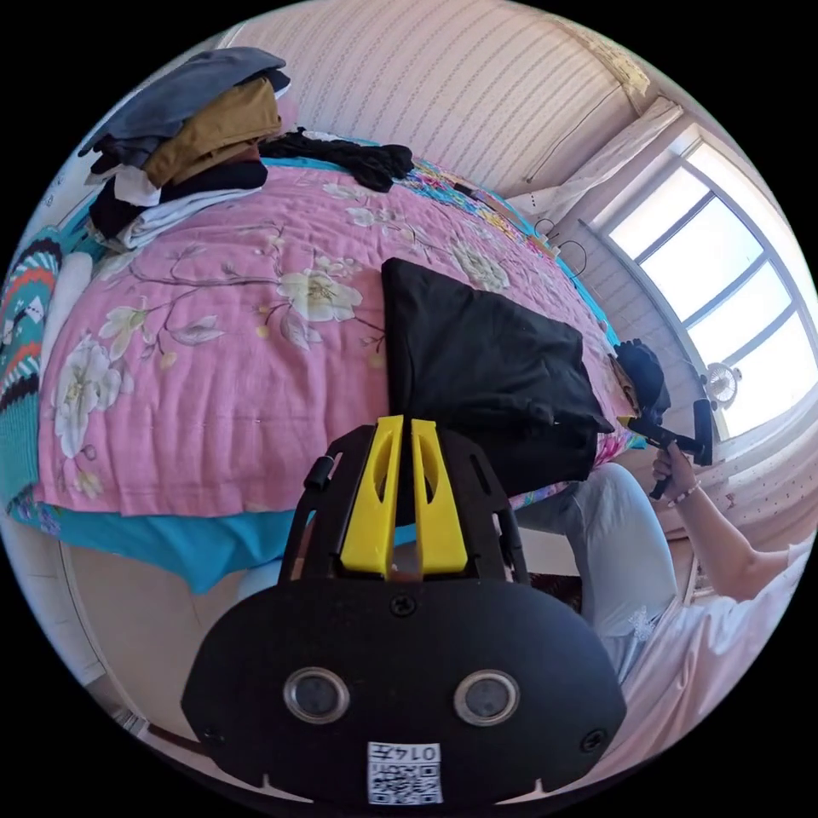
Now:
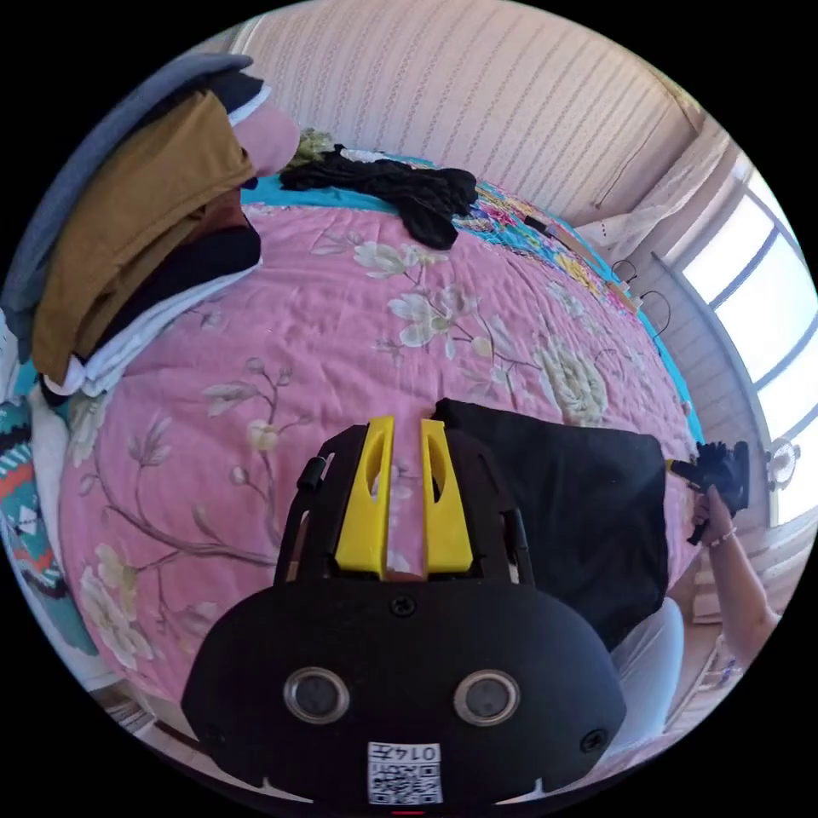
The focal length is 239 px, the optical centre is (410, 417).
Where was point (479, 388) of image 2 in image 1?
[405, 248]
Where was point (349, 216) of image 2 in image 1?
[316, 172]
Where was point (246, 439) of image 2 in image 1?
[266, 242]
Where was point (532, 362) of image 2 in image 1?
[444, 249]
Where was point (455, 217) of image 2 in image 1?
[393, 178]
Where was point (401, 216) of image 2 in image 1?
[353, 174]
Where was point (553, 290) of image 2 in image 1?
[467, 223]
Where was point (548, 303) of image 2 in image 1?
[460, 227]
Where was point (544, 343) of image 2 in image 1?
[454, 243]
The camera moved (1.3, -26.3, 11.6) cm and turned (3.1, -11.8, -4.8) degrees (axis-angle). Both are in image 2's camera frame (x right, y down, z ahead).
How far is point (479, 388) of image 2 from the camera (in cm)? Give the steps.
Match in image 1: (405, 248)
Lens distortion: too large to triangulate
Depth by eye ≈ 28.8 cm
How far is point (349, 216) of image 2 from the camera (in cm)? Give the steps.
Match in image 1: (316, 172)
Lens distortion: too large to triangulate
Depth by eye ≈ 38.0 cm
